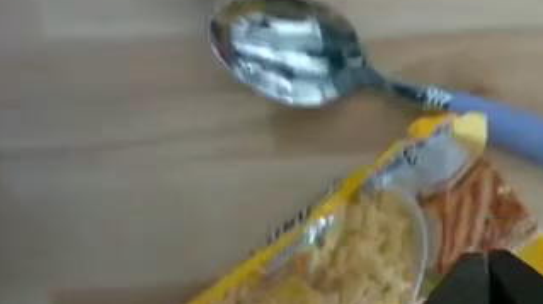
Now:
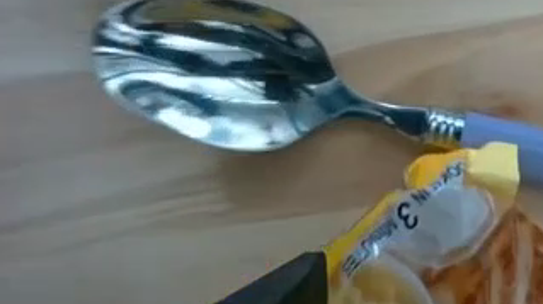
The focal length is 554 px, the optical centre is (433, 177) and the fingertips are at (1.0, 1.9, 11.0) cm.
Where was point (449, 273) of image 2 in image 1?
[435, 196]
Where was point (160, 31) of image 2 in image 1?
[260, 19]
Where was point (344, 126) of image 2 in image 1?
[364, 93]
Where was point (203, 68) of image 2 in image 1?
[280, 45]
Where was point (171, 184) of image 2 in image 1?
[240, 123]
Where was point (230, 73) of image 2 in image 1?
[298, 50]
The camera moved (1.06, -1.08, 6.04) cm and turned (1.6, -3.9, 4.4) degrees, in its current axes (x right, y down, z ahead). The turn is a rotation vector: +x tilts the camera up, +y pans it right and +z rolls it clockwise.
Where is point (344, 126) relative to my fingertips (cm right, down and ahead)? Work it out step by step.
Same point in image 1: (364, 93)
Lens distortion: small
Corrected for the turn = (364, 93) rotated by (-1.6, 3.9, -4.4) degrees = (397, 113)
Parallax in x = 397 - 344 = 53 px
Pixels from centre = 397 - 433 = -36 px
Depth = (focal length · move right - pixels from centre · move ahead) / parallax = (554 · 1.06 - (-36) · 6.04) / 53 = (587.24 - (-217.44)) / 53 = 804.68 / 53 = 15.2 cm
Right of the camera = (x - centre x) · depth / focal length = (344 - 433) · 15.2 / 554 = -2.4 cm
Down from the camera = (y - centre y) · depth / focal length = (126 - 177) · 15.2 / 554 = -1.4 cm
Offset = (right, down, depth) - fingertips = (-2.4, -1.4, 15.2) - (1.0, 1.9, 11.0) = (-3.4, -3.3, 4.2) cm
Between the fingers? no
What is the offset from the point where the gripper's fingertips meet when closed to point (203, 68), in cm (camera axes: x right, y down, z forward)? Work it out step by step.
Same point in image 1: (280, 45)
Lens distortion: small
Corrected for the turn = (280, 45) rotated by (-1.6, 3.9, -4.4) degrees = (312, 74)
Parallax in x = 312 - 203 = 109 px
Pixels from centre = 312 - 433 = -121 px
Depth = (focal length · move right - pixels from centre · move ahead) / parallax = (554 · 1.06 - (-121) · 6.04) / 109 = (587.24 - (-730.84)) / 109 = 1318.08 / 109 = 12.1 cm
Right of the camera = (x - centre x) · depth / focal length = (203 - 433) · 12.1 / 554 = -5.0 cm
Down from the camera = (y - centre y) · depth / focal length = (68 - 177) · 12.1 / 554 = -2.4 cm
Offset = (right, down, depth) - fingertips = (-5.0, -2.4, 12.1) - (1.0, 1.9, 11.0) = (-6.0, -4.3, 1.1) cm
Between the fingers? no
